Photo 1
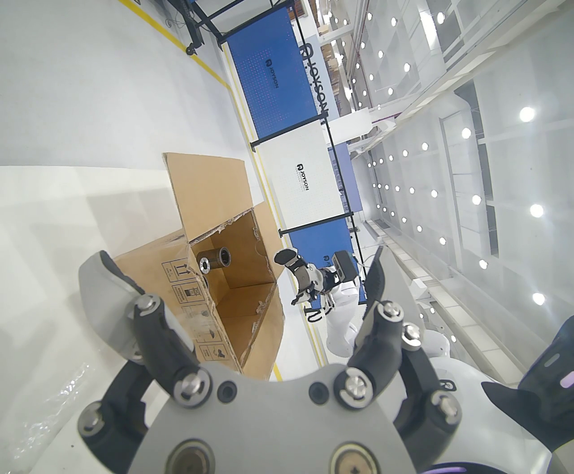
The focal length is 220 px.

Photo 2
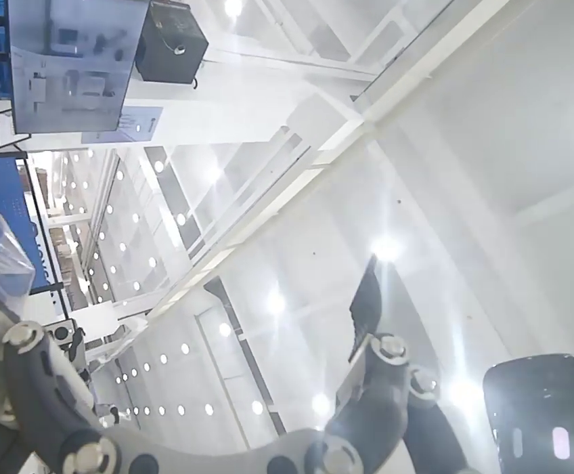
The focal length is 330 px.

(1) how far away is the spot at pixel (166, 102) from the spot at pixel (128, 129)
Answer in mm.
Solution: approx 539 mm
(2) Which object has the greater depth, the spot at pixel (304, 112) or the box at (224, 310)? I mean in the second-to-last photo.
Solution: Farther: the spot at pixel (304, 112)
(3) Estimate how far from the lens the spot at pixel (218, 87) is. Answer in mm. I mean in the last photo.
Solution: Maybe 3811 mm.
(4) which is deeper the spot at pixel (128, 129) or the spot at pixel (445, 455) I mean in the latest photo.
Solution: Farther: the spot at pixel (128, 129)
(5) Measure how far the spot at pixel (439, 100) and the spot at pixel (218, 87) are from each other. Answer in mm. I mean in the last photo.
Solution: Straight line: 2695 mm.
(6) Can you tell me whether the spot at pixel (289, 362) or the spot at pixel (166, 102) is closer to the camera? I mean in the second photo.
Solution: The spot at pixel (166, 102) is closest.
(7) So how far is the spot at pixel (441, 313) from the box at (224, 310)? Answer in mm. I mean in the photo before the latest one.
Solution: Estimated: 6503 mm.
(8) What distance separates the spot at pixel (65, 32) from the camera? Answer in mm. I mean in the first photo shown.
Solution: 895 mm, roughly.
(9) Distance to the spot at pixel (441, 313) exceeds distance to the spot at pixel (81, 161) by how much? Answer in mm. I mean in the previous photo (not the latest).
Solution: The spot at pixel (441, 313) is farther by 4260 mm.
